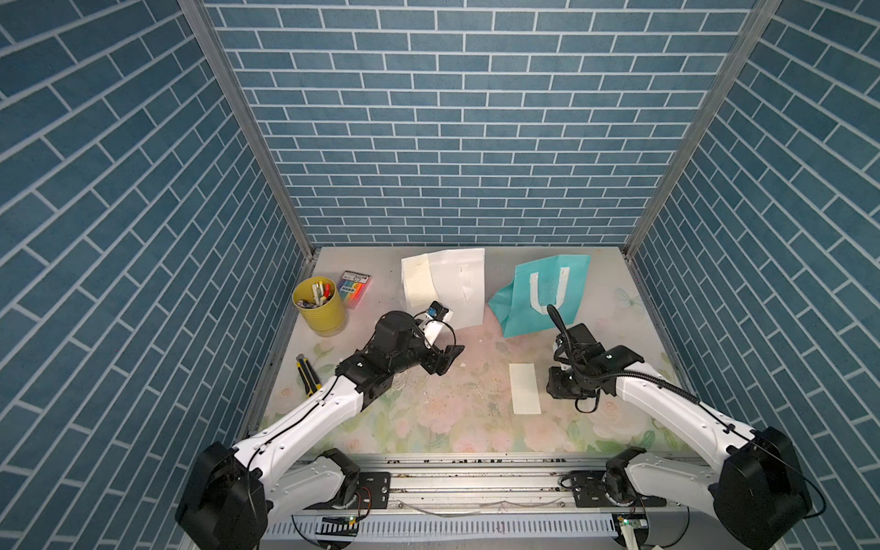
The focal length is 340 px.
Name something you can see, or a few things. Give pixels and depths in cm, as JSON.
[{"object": "yellow pen cup", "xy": [317, 299], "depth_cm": 95.1}, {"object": "colourful sticky notes pack", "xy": [352, 286], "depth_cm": 111.1}]
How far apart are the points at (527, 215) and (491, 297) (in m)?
0.345
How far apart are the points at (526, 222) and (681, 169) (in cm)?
47.3
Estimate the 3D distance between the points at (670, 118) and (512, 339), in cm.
74.2
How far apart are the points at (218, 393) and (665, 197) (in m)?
1.362
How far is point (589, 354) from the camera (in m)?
0.662
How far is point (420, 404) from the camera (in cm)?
87.8
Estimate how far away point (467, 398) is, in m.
0.888
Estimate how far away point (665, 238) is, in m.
1.074
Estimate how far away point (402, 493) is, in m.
0.762
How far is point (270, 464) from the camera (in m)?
0.422
